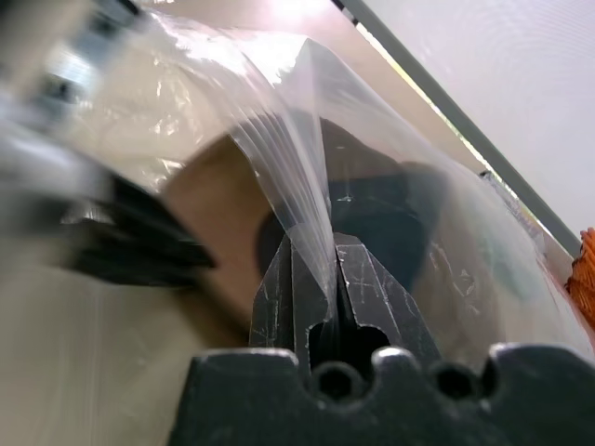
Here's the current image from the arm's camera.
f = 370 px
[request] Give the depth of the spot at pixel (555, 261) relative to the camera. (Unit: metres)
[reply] 0.506 metres
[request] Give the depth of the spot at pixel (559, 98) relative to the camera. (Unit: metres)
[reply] 0.631 metres
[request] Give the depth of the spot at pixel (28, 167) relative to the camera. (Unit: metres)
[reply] 0.131 metres
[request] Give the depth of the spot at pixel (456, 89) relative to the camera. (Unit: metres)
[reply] 0.707 metres
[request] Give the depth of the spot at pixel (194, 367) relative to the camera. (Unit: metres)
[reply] 0.059 metres
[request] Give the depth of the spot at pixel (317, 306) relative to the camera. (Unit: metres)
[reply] 0.067 metres
